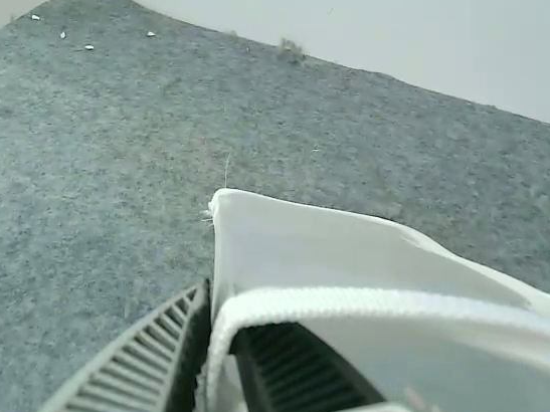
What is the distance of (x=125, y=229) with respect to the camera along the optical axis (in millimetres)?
288

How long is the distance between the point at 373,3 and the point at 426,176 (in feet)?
0.630

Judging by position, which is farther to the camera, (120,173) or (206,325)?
(120,173)

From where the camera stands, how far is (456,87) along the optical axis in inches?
17.47

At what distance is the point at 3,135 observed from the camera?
34.4cm

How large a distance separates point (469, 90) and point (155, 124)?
0.292 metres

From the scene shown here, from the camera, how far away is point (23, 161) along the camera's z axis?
0.326 m

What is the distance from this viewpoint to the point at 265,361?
95 millimetres

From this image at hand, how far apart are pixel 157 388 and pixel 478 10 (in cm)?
43.1

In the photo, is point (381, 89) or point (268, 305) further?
point (381, 89)

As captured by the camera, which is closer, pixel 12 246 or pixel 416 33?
pixel 12 246

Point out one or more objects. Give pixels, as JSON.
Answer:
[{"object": "pouch", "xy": [343, 267]}]

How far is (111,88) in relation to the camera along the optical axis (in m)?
0.394

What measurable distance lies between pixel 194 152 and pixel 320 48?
0.687ft

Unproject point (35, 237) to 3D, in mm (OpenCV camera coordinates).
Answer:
(-149, 20, 279)

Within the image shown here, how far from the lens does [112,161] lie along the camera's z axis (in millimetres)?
329

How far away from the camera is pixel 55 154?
33.2cm

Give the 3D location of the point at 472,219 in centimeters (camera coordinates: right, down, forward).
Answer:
(13.9, 1.0, 32.6)
